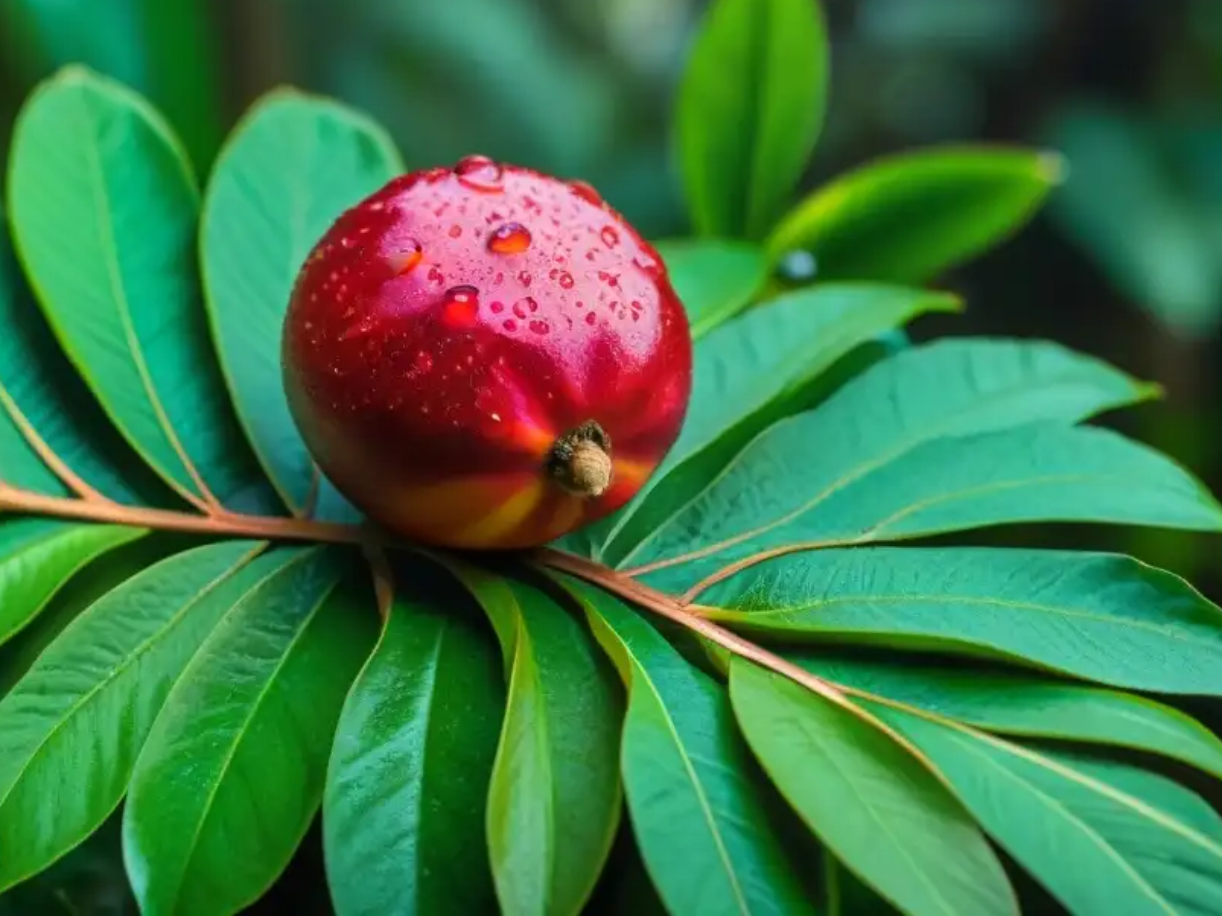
### I want the one farther from the camera, the sunlit leaf at column 125, row 273 or the red fruit at column 486, row 356.
the sunlit leaf

### Give me the depth of the green leaf at column 947, row 489. Spell it out.
thirteen inches

### Checking: how far is the green leaf at column 947, row 489 from the red fruit at column 486, row 356? Spell it out.
three inches

### I want to know how far the surface at column 953, row 600 is from the camera. Spell it out.
twelve inches

### What's the spatial distance between the surface at column 1102, row 711 and the sunlit leaf at column 125, row 273? Spell it out.
seven inches

### Looking at this photo, what's the depth of the surface at column 1102, row 711? Spell it out.
eleven inches

### How far is the surface at column 394, row 225 to the surface at column 953, row 600? Spell it out.
four inches

